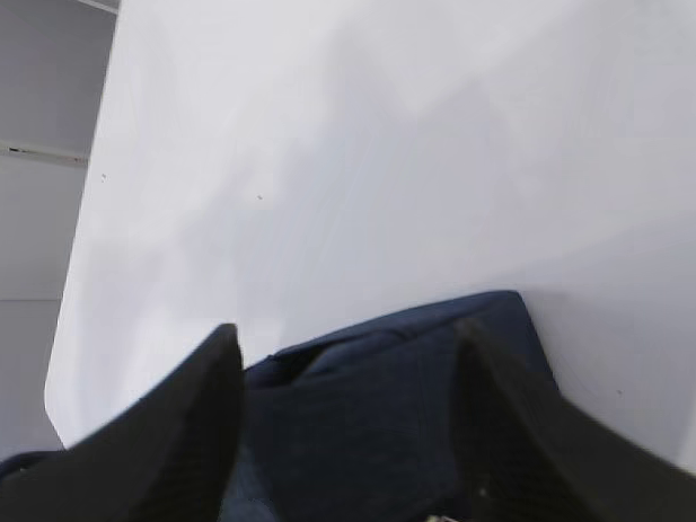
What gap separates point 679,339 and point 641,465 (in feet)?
0.651

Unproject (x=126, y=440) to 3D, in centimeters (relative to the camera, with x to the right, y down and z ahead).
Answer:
(-3.0, 2.4, 7.6)

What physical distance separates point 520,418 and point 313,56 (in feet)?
1.242

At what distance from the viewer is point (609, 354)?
0.847 ft

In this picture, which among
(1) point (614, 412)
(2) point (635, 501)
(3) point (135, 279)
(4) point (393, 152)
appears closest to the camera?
(2) point (635, 501)

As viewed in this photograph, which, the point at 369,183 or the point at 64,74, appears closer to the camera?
the point at 369,183

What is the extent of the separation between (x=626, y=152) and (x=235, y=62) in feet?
1.148

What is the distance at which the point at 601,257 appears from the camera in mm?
261

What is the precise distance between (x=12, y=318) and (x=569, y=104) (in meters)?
1.078

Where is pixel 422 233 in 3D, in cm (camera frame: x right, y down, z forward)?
(4.5, -1.6, 33.5)

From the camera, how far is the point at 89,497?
6.3cm

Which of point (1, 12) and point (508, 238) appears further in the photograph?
point (1, 12)

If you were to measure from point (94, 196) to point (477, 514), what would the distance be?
0.704 m

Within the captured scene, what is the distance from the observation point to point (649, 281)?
0.247 metres

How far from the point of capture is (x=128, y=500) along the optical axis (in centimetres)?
6.2

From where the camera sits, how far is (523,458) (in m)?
0.078

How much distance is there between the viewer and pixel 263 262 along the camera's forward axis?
0.446 m

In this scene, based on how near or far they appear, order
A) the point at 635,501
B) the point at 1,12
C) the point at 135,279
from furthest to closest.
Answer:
the point at 1,12 → the point at 135,279 → the point at 635,501

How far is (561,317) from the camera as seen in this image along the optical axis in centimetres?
27.4

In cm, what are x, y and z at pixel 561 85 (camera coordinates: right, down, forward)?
(10.7, -8.8, 27.7)

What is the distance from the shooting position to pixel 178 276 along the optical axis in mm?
540

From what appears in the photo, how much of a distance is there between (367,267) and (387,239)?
1.01 inches

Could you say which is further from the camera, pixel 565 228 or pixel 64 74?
pixel 64 74
